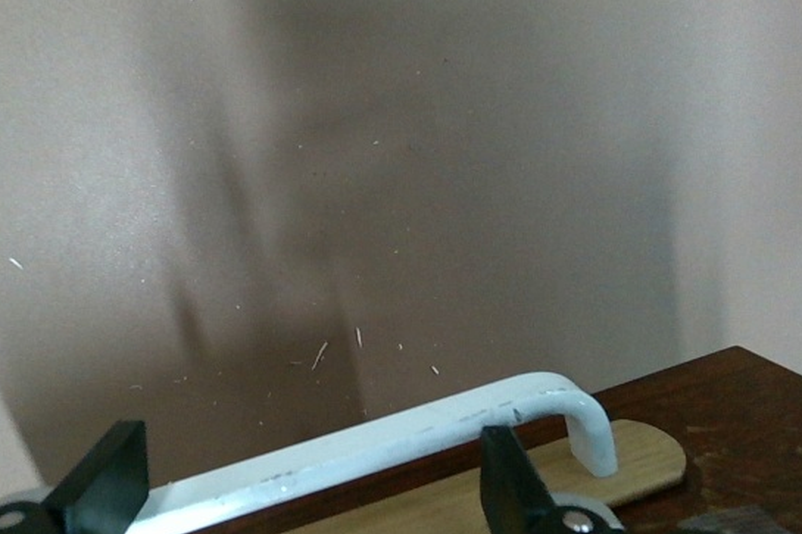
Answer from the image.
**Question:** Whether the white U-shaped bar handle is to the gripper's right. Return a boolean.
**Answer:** false

